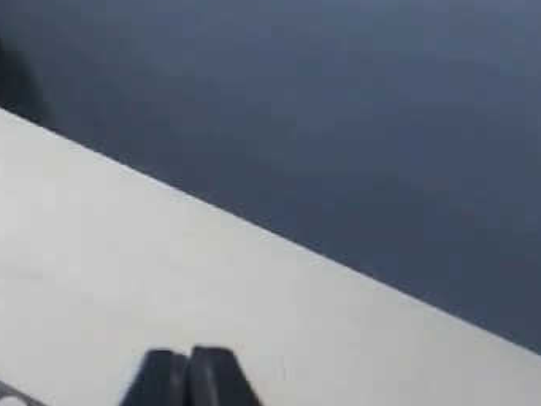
The spot at pixel (338, 73) or the spot at pixel (69, 59): which one is farther away from the camera?

The spot at pixel (69, 59)

Can you measure the spot at pixel (476, 238) to the spot at pixel (278, 160)? A rough figure will do.

29 cm

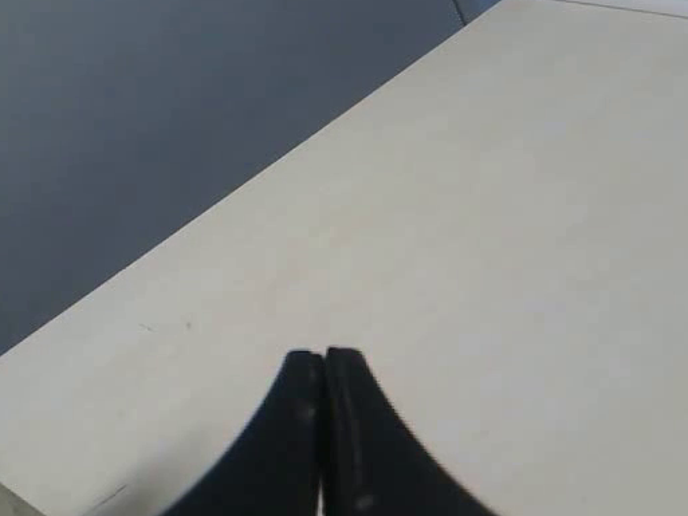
The spot at pixel (66, 424) or the spot at pixel (382, 111): which one is farther away from the camera?

The spot at pixel (382, 111)

Can you measure the spot at pixel (99, 66) to the spot at pixel (66, 424)? A rough figure will do.

48 cm

